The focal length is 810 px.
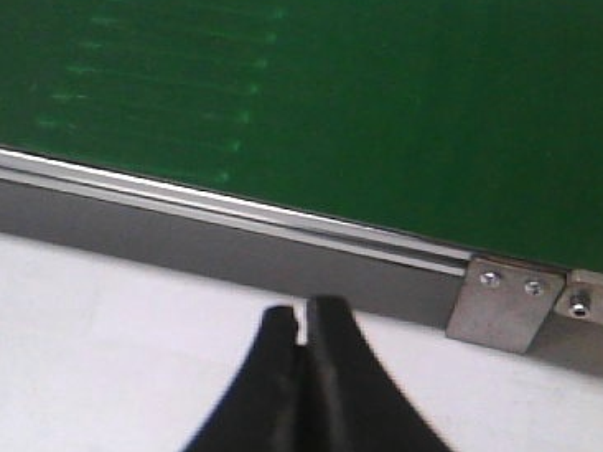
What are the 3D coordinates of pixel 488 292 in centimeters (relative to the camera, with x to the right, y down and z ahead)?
(7.0, 2.5, 30.8)

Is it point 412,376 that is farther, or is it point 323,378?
point 412,376

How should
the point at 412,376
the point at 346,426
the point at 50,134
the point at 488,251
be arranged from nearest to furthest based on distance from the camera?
the point at 346,426 < the point at 488,251 < the point at 50,134 < the point at 412,376

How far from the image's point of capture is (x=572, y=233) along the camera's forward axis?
0.969 feet

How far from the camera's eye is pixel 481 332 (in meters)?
0.336

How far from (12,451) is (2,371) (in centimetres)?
3.3

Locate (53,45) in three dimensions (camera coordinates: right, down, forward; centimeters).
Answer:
(-10.5, -7.6, 33.7)

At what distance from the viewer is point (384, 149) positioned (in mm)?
313

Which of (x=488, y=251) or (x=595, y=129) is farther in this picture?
(x=595, y=129)

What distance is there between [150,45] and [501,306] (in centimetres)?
17.7

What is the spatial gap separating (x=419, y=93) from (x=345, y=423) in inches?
10.15

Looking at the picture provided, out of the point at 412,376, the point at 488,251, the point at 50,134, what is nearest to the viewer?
the point at 488,251

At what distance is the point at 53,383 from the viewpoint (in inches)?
13.32

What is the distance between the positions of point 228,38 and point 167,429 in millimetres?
161

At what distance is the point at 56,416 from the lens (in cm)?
33.2

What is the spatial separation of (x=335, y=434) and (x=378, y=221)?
8.58 inches

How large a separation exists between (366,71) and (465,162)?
0.189 feet

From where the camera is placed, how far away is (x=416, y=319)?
0.349 metres

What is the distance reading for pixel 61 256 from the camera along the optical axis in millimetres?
367

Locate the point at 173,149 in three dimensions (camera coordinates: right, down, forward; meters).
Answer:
(-0.049, -0.030, 0.312)

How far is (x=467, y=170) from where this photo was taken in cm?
30.8

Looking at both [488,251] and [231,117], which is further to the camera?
[231,117]

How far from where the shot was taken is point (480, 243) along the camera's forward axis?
29.3 centimetres
